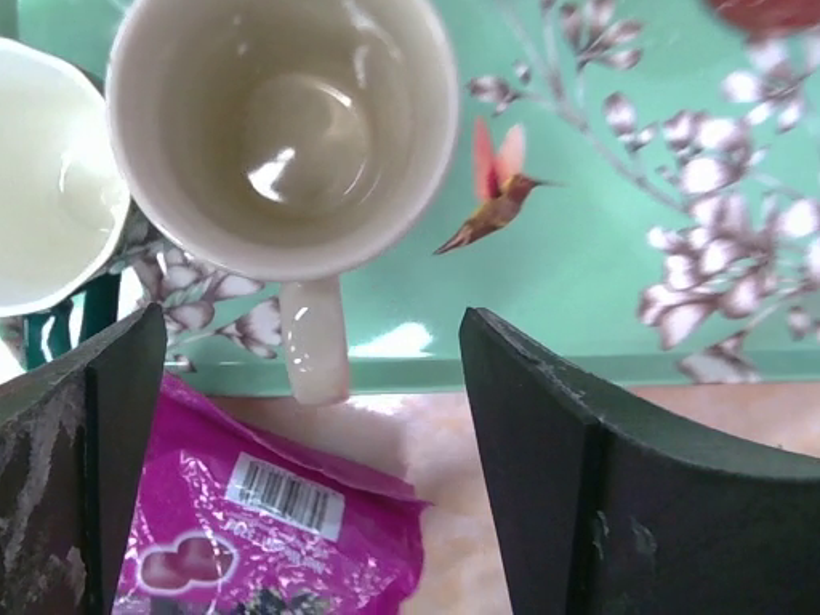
Taking max over x of the image's centre point and the mug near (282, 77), which would be picked, the centre or the object?
A: the object
B: the centre
B

If this photo were rotated 90 degrees clockwise, would the mug end up nearer the top or bottom?
A: bottom
B: top
B

